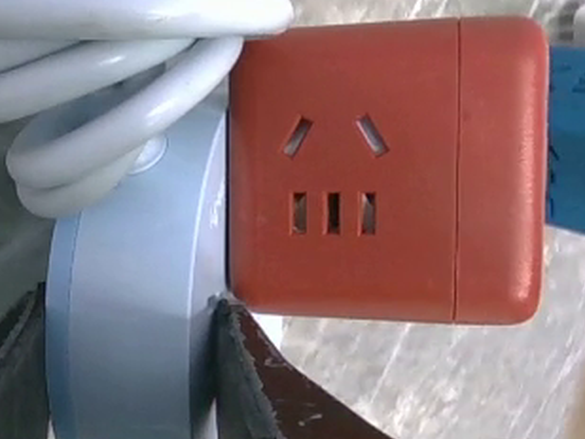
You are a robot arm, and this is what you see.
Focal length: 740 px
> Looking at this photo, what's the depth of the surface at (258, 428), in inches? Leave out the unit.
3.3
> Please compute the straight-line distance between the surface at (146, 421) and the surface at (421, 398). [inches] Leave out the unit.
11.6
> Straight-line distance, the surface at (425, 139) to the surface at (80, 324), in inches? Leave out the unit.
2.8
